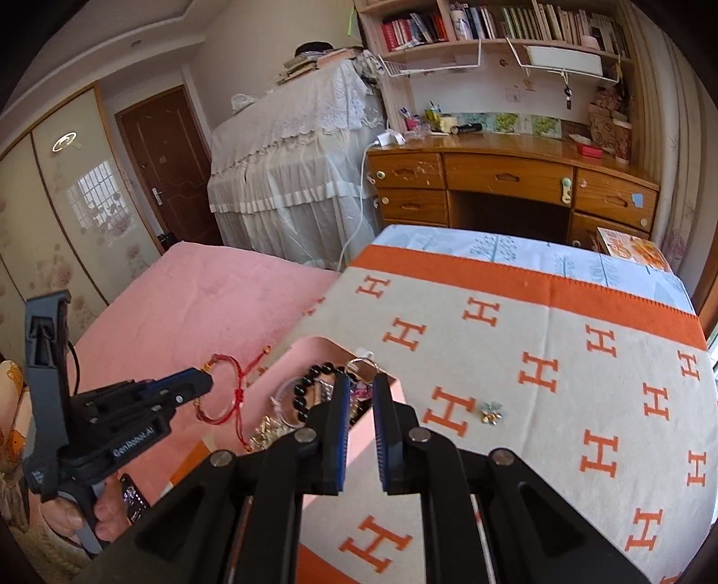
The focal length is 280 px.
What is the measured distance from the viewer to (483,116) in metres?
1.042

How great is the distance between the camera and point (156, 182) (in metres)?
2.119

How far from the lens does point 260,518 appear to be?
0.144 ft

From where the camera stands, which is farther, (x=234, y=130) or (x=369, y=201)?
(x=234, y=130)

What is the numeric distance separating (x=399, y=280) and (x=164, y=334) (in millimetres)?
814

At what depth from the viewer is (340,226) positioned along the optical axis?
50.83 inches

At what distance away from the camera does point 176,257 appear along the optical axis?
1.341m

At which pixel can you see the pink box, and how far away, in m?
[309, 348], 0.317 m

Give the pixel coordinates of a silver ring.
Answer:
(357,363)

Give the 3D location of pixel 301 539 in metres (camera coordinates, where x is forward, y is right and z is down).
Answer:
(0.184, -0.054, 0.212)

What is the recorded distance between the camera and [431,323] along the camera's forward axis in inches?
13.64

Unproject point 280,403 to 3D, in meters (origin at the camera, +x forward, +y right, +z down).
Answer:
(0.283, -0.088, 0.103)

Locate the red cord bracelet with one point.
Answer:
(238, 391)

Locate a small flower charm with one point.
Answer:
(490, 411)

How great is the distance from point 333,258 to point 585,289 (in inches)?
51.88

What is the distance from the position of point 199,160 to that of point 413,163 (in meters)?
2.793

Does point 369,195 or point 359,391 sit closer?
point 359,391

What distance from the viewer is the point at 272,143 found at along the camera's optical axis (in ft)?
4.249

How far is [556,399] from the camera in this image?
0.220 meters

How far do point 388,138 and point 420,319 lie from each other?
3.305ft

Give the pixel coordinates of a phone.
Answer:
[133,496]

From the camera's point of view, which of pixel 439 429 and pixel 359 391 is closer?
pixel 439 429

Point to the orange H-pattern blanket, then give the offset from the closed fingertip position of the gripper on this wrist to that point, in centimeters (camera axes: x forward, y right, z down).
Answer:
(561, 360), offset (12.0, 22.9, 2.1)
